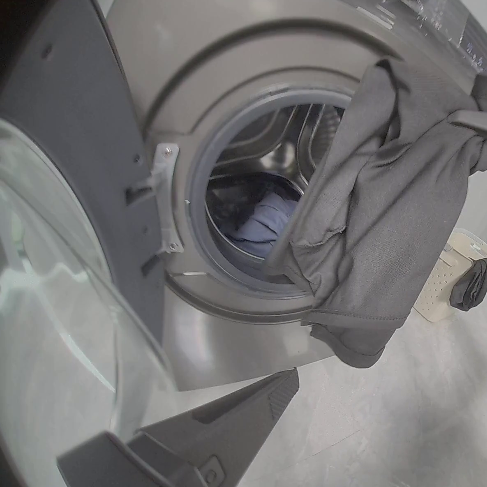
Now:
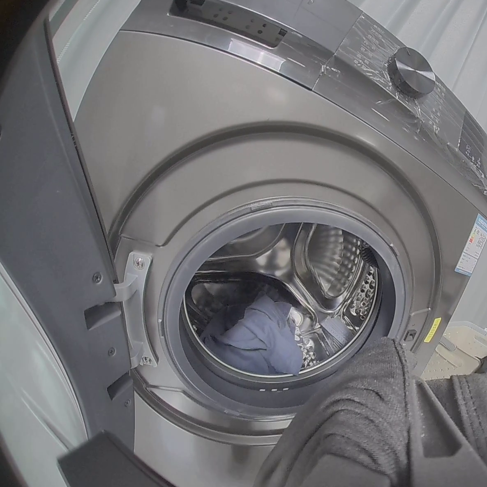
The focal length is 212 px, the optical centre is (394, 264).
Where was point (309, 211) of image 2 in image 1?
[320, 93]
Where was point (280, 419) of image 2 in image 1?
[298, 297]
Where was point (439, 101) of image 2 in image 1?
[442, 2]
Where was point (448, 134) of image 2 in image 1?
[449, 31]
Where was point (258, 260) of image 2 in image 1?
[263, 161]
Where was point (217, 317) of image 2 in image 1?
[228, 220]
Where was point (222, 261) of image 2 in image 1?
[229, 164]
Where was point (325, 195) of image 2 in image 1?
[333, 80]
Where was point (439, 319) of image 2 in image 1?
hidden
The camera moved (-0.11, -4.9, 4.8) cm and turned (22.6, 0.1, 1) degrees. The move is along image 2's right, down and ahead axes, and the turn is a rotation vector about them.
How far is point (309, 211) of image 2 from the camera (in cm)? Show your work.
In image 1: (320, 93)
Lens distortion: too large to triangulate
Estimated depth ~ 19.9 cm
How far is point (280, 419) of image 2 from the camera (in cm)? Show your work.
In image 1: (298, 297)
Lens distortion: too large to triangulate
Estimated depth ~ 25.9 cm
